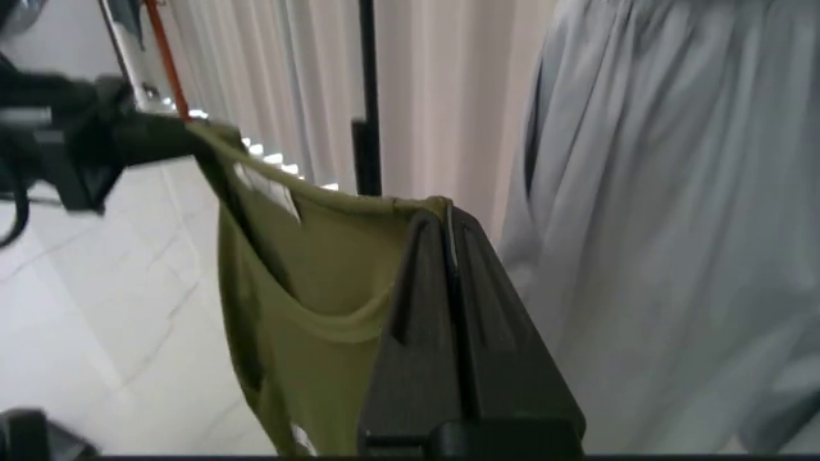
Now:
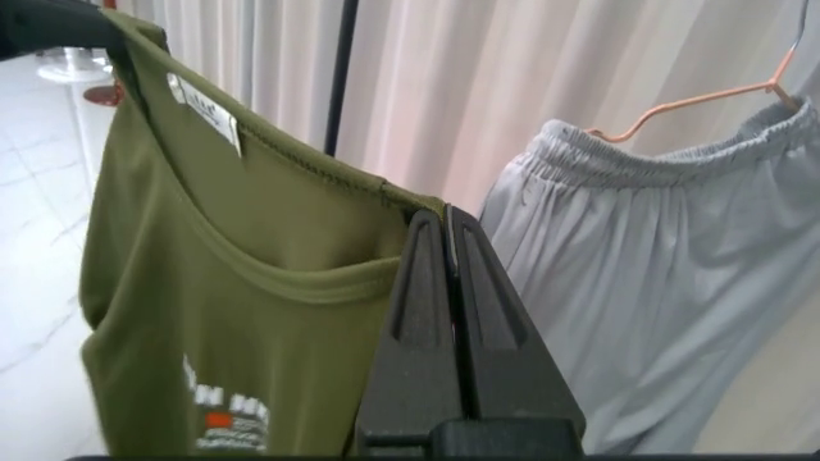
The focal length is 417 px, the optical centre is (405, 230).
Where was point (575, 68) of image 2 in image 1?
out of view
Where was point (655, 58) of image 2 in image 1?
out of view
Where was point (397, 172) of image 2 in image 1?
[449, 133]
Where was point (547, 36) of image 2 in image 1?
out of view
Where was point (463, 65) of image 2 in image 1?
out of view
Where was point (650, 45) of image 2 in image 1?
out of view
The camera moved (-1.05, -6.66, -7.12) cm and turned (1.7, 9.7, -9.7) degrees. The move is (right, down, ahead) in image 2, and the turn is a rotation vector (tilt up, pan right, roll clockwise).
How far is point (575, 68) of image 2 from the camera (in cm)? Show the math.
In image 1: out of view, so can't triangulate
Depth ≈ 103.7 cm
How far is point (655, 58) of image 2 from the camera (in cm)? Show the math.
In image 1: out of view, so can't triangulate
Depth ≈ 92.3 cm
